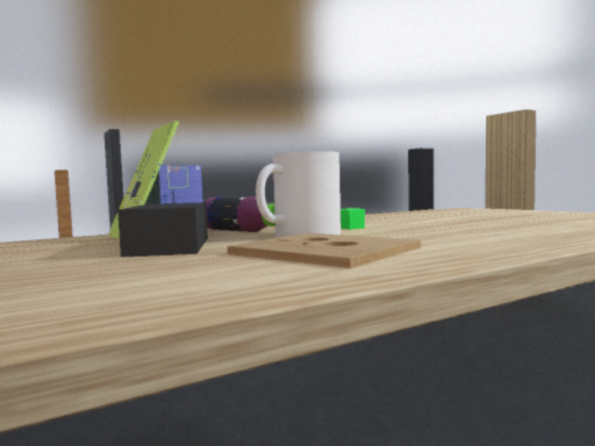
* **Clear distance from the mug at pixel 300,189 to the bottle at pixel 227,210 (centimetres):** 0.7
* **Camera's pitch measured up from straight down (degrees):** 85
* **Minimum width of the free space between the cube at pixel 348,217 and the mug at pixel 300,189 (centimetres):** 3.6
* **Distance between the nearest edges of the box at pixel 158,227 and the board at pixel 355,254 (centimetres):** 3.1
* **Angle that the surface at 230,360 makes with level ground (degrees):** 90
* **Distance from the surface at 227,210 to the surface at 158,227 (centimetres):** 19.7
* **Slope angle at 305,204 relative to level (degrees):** 90
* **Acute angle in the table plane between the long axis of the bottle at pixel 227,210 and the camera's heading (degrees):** 52
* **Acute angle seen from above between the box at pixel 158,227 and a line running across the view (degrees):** 83
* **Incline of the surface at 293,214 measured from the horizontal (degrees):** 90
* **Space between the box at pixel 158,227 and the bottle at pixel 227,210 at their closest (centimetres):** 6.1
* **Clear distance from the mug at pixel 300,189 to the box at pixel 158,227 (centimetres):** 6.1
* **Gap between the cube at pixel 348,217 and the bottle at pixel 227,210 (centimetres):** 8.3
